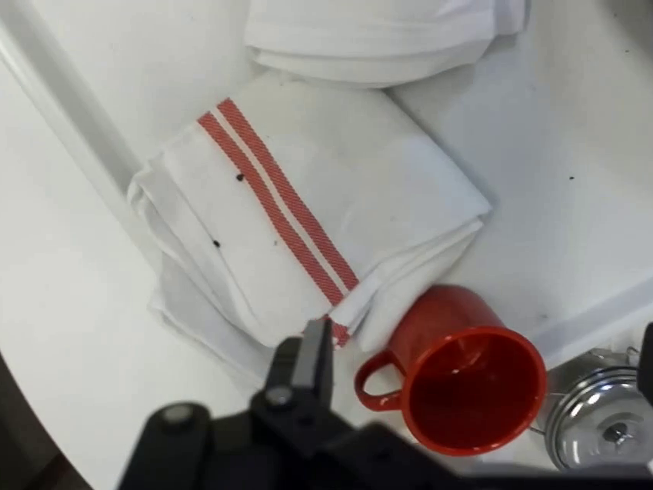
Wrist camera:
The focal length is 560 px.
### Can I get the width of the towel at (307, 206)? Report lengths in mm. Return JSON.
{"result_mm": 190}

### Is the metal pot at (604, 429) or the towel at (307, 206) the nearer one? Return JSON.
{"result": "towel"}

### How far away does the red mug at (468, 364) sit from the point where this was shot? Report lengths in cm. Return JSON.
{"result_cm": 42.1}

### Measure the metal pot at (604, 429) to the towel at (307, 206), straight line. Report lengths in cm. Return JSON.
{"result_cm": 27.5}

